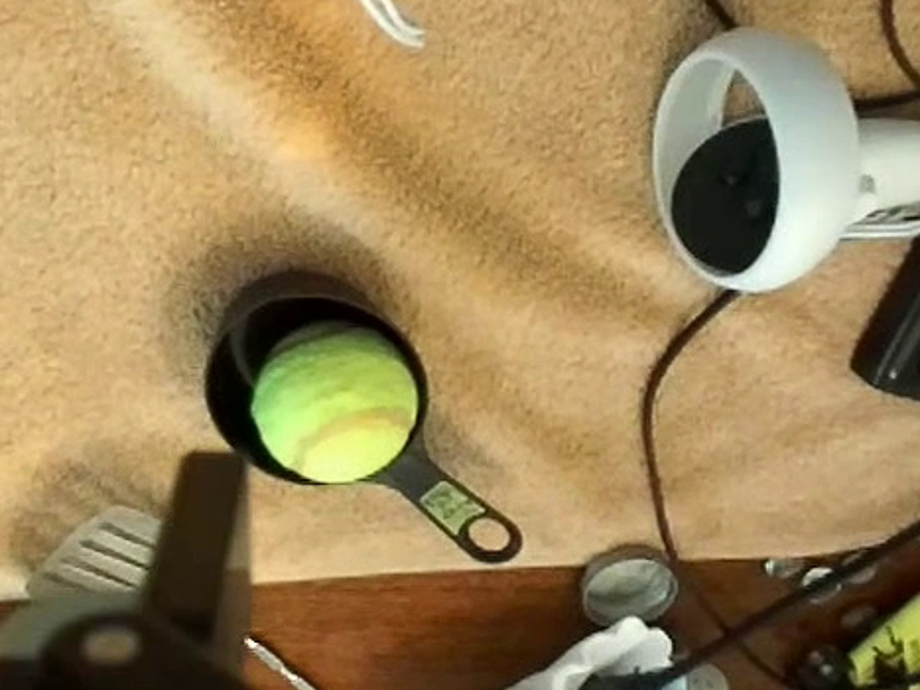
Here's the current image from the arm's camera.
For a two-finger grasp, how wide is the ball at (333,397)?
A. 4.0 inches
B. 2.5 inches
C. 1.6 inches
B
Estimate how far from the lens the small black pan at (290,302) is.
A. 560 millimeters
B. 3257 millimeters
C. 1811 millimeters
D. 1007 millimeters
A
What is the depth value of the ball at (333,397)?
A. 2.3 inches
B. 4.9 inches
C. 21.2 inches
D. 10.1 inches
C
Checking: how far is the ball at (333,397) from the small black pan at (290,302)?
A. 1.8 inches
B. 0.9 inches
A
